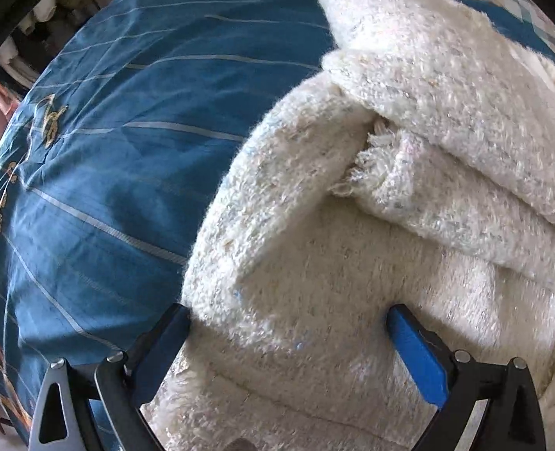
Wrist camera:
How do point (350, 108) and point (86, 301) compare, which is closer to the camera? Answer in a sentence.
Of point (350, 108) and point (86, 301), the one in front from the camera's view is point (350, 108).

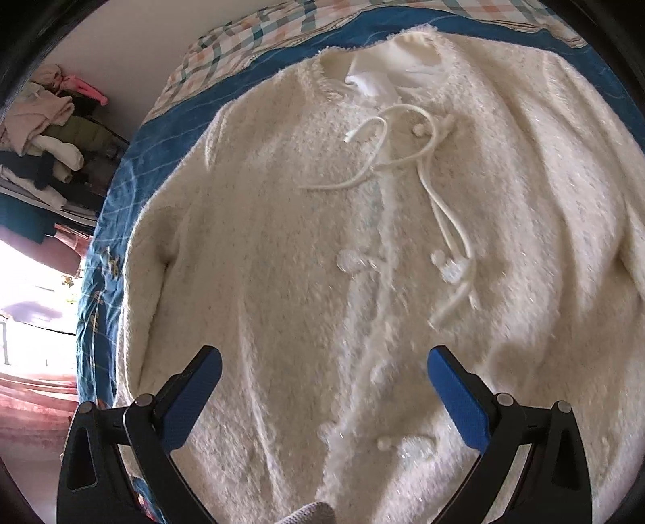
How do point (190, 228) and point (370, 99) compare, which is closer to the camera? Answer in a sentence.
Of point (190, 228) and point (370, 99), the one in front from the camera's view is point (370, 99).

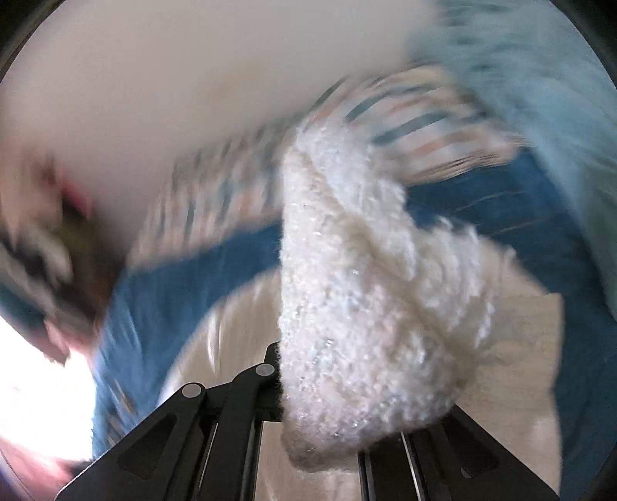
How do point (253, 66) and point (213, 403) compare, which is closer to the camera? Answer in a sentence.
Of point (253, 66) and point (213, 403), the one in front from the camera's view is point (213, 403).

